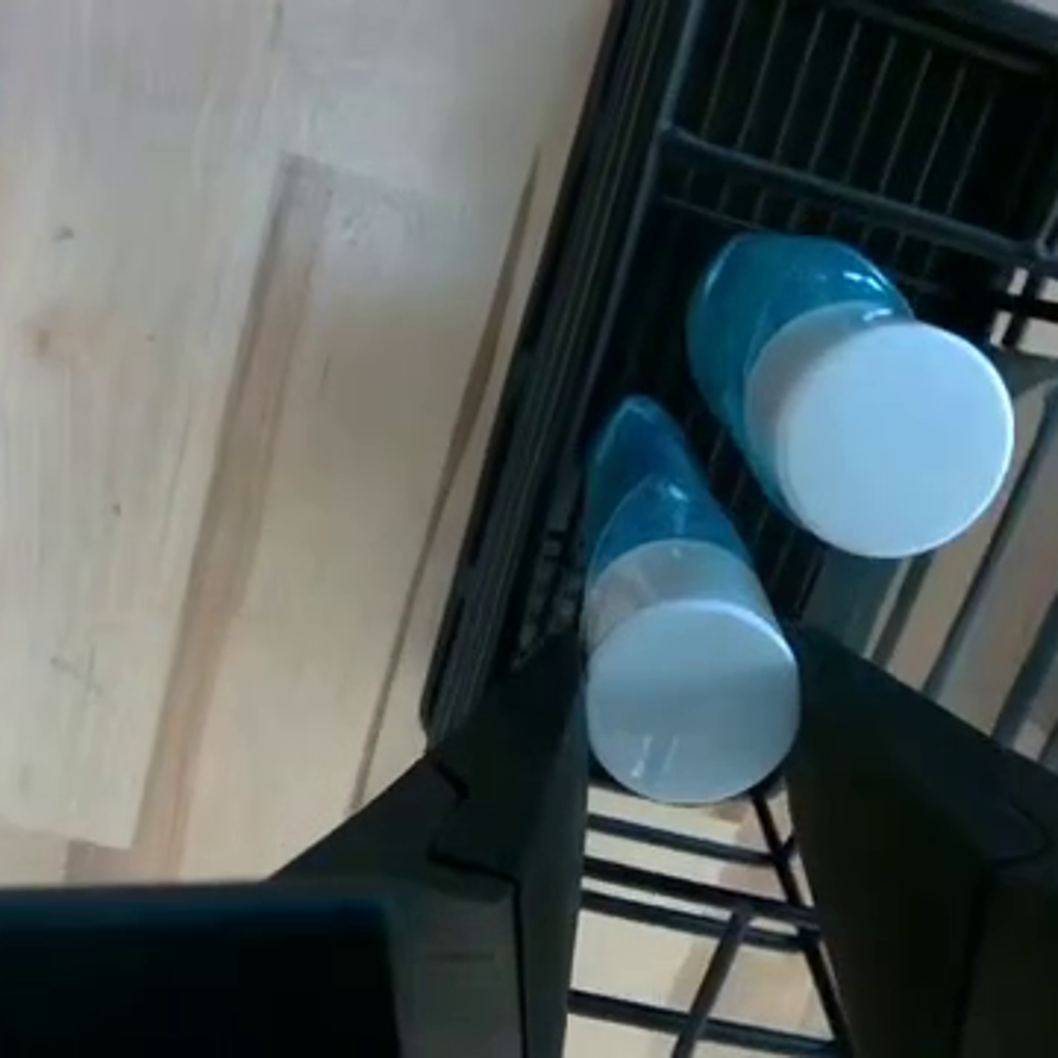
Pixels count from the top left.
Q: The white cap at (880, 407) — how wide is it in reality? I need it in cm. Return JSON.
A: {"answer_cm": 2.5}
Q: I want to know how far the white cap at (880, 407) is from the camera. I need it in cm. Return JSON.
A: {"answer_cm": 8.8}
